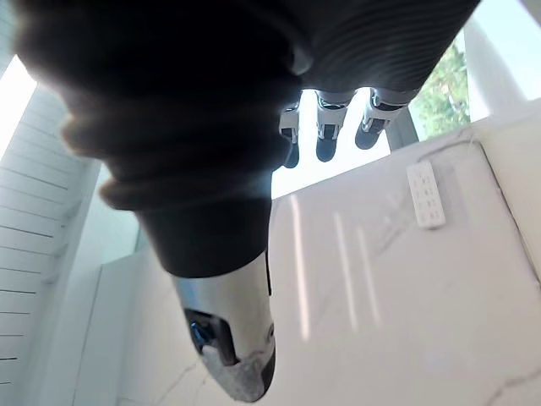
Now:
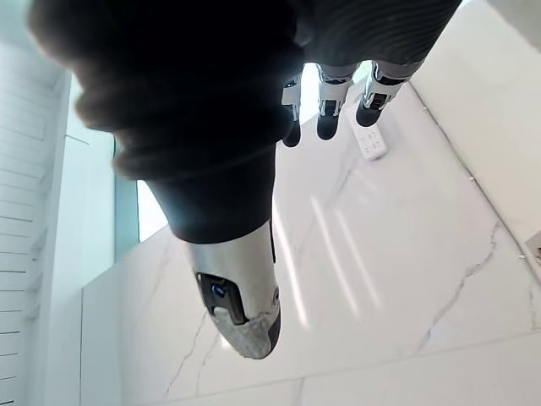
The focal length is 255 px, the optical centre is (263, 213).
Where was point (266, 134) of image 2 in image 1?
on the gripper
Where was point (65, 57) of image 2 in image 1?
on the gripper
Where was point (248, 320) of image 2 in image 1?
on the gripper
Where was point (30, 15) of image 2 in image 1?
on the gripper
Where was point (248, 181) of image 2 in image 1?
on the gripper
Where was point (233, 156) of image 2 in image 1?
on the gripper
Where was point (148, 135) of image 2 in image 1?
on the gripper
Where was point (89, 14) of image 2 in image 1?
on the gripper
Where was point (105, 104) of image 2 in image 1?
on the gripper
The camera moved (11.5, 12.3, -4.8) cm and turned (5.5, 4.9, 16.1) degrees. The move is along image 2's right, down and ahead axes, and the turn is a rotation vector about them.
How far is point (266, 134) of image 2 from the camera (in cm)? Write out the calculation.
Same point in image 1: it moves with the camera, so can't triangulate
Depth by eye ~ 5.3 cm
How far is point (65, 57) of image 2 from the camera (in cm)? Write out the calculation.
Same point in image 1: it moves with the camera, so can't triangulate
Depth by eye ~ 4.4 cm
